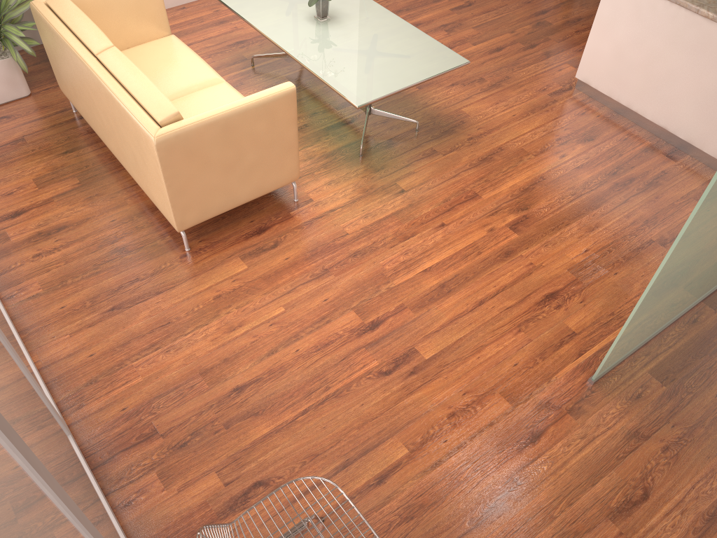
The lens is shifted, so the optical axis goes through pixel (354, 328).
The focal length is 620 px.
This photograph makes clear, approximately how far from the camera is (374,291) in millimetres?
3556

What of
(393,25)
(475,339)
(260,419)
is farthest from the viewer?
(393,25)

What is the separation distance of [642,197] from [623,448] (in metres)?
1.97

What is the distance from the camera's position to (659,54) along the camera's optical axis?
4270 millimetres

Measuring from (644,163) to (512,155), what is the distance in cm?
94

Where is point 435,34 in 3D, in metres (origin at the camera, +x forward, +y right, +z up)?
(5.43, 0.71, 2.58)

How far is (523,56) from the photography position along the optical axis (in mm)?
5245

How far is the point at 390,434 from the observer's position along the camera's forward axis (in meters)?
2.99

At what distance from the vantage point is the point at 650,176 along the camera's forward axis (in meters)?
4.29

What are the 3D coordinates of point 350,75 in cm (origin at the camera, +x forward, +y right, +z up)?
(393, -2, 161)

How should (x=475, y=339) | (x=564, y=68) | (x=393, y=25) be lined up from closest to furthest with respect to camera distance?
(x=475, y=339), (x=393, y=25), (x=564, y=68)

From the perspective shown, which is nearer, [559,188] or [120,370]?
[120,370]

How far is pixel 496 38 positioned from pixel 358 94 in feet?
7.55

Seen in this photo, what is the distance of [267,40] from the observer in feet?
17.3

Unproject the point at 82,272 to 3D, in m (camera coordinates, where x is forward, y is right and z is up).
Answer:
(3.58, -1.57, 0.33)

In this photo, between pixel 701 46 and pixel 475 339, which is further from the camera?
pixel 701 46

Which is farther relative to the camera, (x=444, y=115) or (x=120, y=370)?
(x=444, y=115)

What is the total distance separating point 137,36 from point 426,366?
10.4 ft

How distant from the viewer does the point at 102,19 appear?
4167 mm

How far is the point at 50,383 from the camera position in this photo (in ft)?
10.2

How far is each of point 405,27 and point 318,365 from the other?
2.61 meters

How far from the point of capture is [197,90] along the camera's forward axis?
13.3 ft

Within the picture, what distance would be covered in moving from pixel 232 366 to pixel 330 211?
1303 mm
